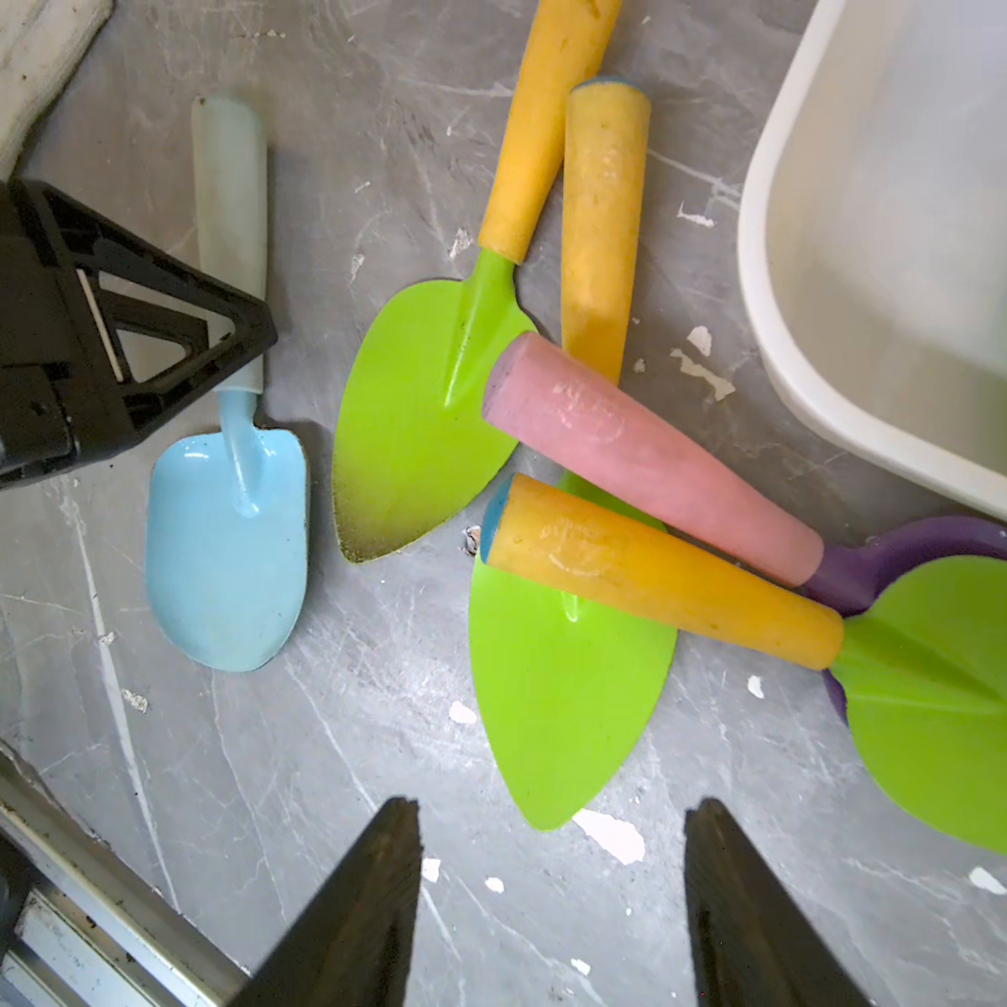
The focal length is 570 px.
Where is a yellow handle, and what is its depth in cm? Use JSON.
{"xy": [606, 117], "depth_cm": 16.3}
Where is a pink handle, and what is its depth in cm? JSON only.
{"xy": [555, 407], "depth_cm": 14.4}
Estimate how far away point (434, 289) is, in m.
0.21
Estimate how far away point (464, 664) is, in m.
0.21
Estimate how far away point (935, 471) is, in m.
0.12
